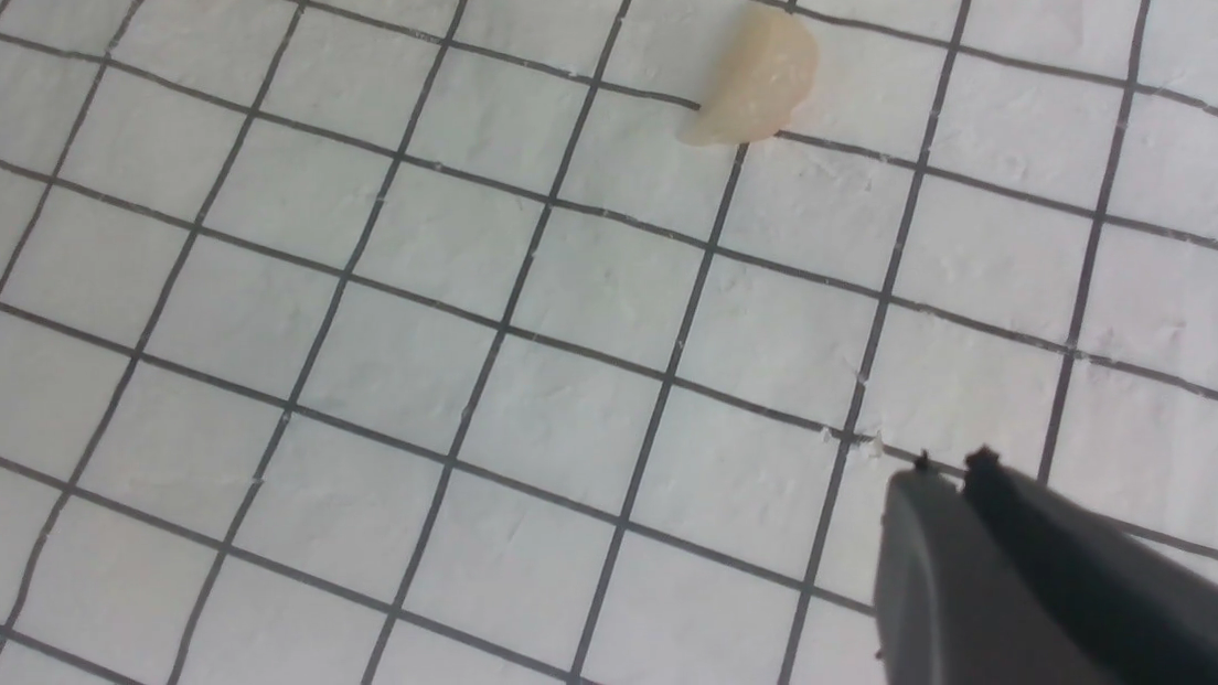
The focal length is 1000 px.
### How broad is the whitish dumpling seen at x=755, y=91? Measure in centimeters. No need to be exact. Reply in plain English.
Edge to edge, the whitish dumpling seen at x=755, y=91 spans 3 centimetres.

### Give the true size of the whitish dumpling seen at x=755, y=91 along its longest axis. Measure in centimeters. No need to be exact. Reply in plain English.
The longest measurement of the whitish dumpling seen at x=755, y=91 is around 4 centimetres.

### I'd like the distance from the camera to the whitish dumpling seen at x=755, y=91. Measure in centimeters. No need to be exact. Reply in plain English.
The distance between the lens and the whitish dumpling seen at x=755, y=91 is 29 centimetres.

